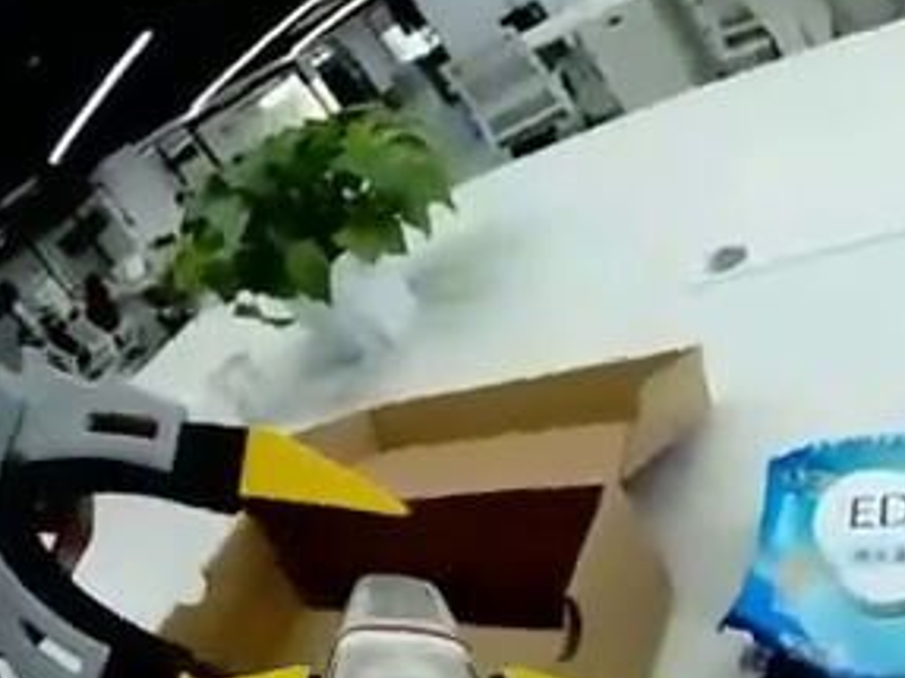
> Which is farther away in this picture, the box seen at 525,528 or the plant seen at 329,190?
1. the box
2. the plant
2. the plant
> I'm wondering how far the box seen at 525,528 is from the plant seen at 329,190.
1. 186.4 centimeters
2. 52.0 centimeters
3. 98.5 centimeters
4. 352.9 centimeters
2. 52.0 centimeters
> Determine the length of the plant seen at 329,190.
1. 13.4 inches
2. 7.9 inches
1. 13.4 inches
